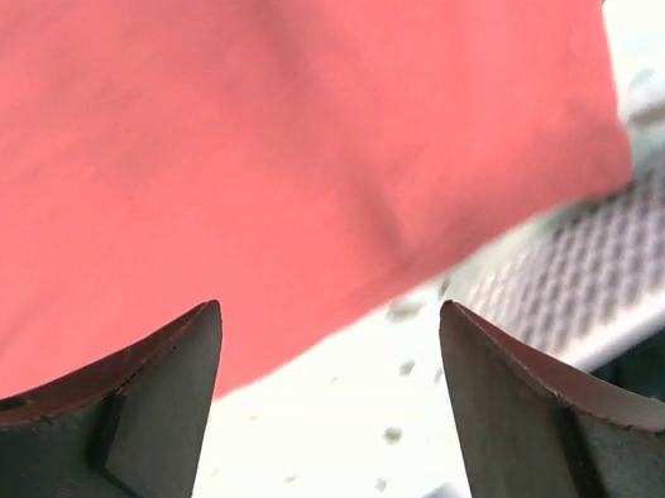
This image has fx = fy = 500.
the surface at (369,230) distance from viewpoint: 10.3 inches
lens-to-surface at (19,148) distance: 8.3 inches
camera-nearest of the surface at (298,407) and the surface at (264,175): The surface at (264,175)
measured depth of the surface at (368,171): 9.6 inches
